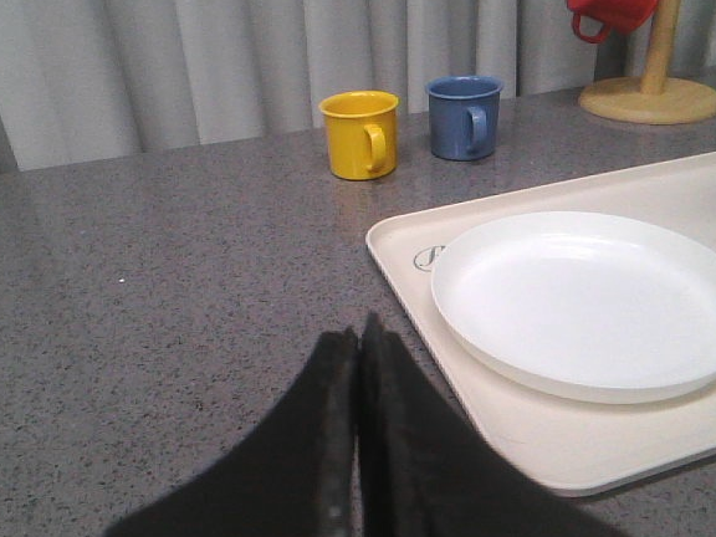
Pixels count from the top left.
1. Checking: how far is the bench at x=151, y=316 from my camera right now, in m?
It's roughly 0.423m from the lens.
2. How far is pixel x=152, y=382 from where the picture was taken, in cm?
36.4cm.
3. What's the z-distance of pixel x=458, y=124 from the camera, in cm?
It's about 59.9cm away.
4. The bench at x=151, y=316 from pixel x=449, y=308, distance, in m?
I'd say 0.203m.
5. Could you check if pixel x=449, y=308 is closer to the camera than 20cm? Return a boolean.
False
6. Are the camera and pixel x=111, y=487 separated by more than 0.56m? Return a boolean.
False
